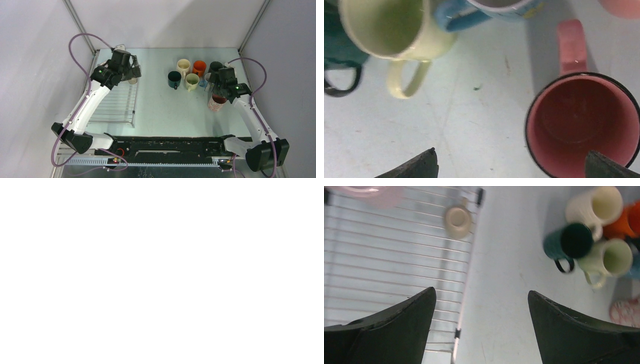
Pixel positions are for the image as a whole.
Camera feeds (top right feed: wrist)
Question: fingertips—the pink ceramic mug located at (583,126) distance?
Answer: It's 6.7 inches.

